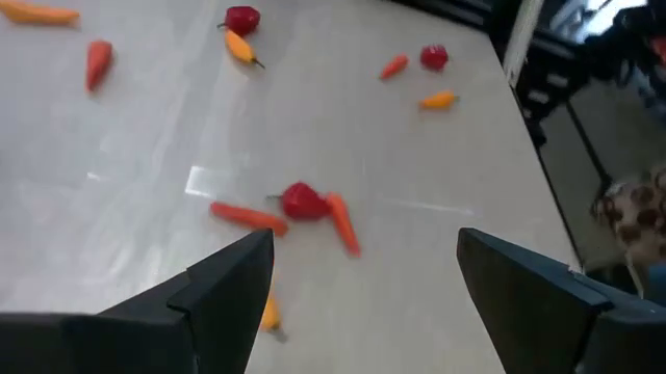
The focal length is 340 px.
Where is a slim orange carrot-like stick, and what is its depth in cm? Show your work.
Pixel: (334, 198)
Edge pixels: (332, 192), (355, 256)
Size in pixels = √((355 − 332)² + (256 − 192)²) = 68 px
Real size ≈ 5.5 cm
Distance from the camera = focal length × real size ÷ size in pixels = 340 × 5.5 ÷ 68 = 27.5 cm
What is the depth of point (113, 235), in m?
0.220
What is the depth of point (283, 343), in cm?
22.1
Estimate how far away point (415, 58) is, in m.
0.448
